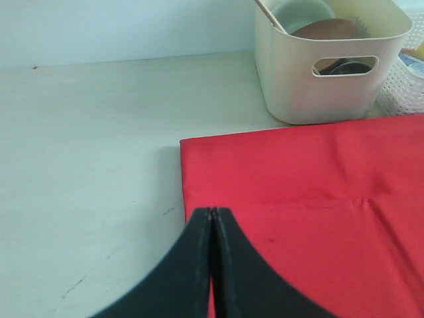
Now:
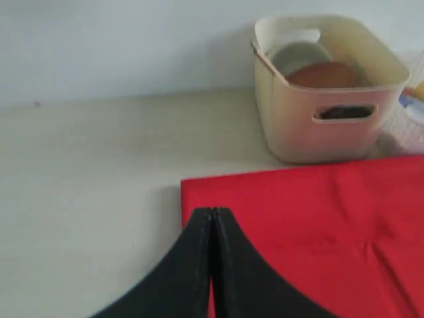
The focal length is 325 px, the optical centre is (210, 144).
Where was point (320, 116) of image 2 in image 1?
[320, 72]
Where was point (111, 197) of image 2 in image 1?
[110, 157]
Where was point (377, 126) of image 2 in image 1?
[377, 82]
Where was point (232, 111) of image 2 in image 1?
[231, 74]
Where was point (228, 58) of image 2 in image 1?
[227, 18]
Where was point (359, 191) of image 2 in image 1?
[357, 149]
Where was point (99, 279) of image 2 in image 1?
[99, 233]
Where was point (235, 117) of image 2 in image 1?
[234, 80]
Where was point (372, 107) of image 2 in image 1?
[373, 61]
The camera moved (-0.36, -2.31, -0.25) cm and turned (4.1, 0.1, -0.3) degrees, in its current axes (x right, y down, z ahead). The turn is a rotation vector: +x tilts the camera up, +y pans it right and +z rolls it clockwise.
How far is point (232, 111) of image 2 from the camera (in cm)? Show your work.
Same point in image 1: (231, 74)
Lens distortion: small
Corrected for the turn = (231, 74) rotated by (-4.1, -0.1, 0.3) degrees = (230, 98)
Shift in y = 98 − 111 = -13 px
Pixels from centre = 98 − 144 = -46 px
Depth = (focal length × move down − pixels from centre × move ahead) / shift = (325 × (-2.31) − (-46) × (-0.25)) / (-13) = (-750.75 − 11.5) / (-13) = -762.25 / (-13) = 58.6 cm
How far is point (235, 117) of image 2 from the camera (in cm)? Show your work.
Same point in image 1: (234, 80)
Lens distortion: small
Corrected for the turn = (234, 80) rotated by (-4.1, -0.1, 0.3) degrees = (233, 104)
Shift in y = 104 − 117 = -13 px
Pixels from centre = 104 − 144 = -40 px
Depth = (focal length × move down − pixels from centre × move ahead) / shift = (325 × (-2.31) − (-40) × (-0.25)) / (-13) = (-750.75 − 10) / (-13) = -760.75 / (-13) = 58.5 cm
